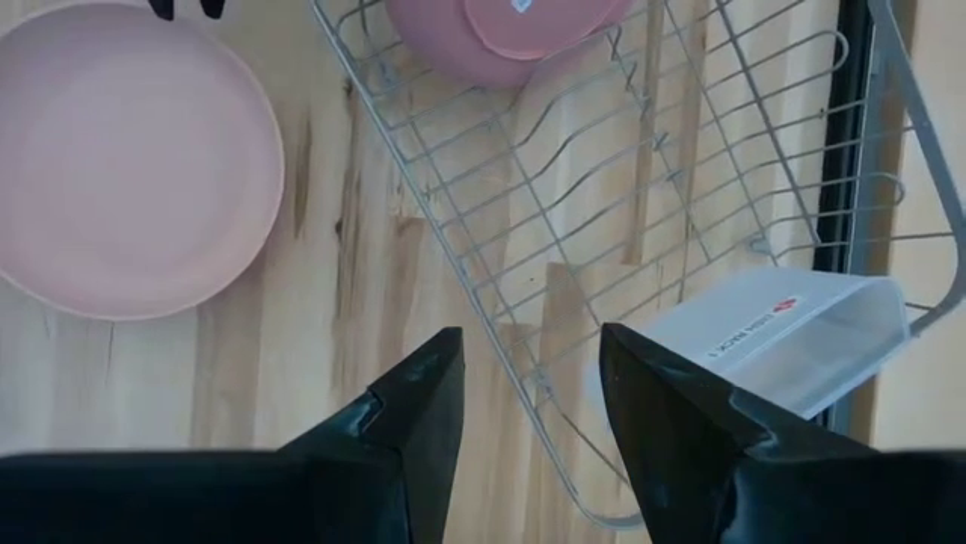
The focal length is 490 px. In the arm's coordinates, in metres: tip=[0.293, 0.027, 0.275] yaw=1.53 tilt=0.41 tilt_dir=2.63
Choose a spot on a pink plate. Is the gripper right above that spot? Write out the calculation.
Pink plate: pixel (142, 163)
Where the gripper would land: (425, 295)
Error right in the image ≈ -0.197 m
Error up in the image ≈ 0.092 m
Image right, in the arm's axes = (cos(yaw), sin(yaw)) = (cos(1.53), sin(1.53)) = (0.041, 0.999)
Image up, in the arm's axes = (-sin(yaw), cos(yaw)) = (-0.999, 0.041)
Move = error right × image right + error up × image up = -0.197 × (0.041, 0.999) + 0.092 × (-0.999, 0.041) = (-0.100, -0.193) m
New position = tip + move = (0.293, 0.027) + (-0.100, -0.193) = (0.193, -0.166) m
Distance to move = √((-0.100)² + (-0.193)²) = 0.217 m
Lined up (within 0.02 m)? 0.217 ≥ 0.02, so no
